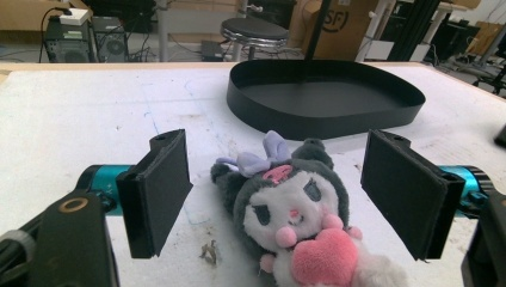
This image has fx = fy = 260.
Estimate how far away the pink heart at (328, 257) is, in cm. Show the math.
Physical size ≈ 2.6 cm
Edges: (292, 257), (357, 257)
Apparent size = 357 - 292 = 65 px
Depth = focal length * physical size / apparent size = 260 * 2.6 / 65 = 10.4 cm
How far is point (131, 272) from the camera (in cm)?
14.2
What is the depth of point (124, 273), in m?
0.141
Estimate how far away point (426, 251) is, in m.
0.073
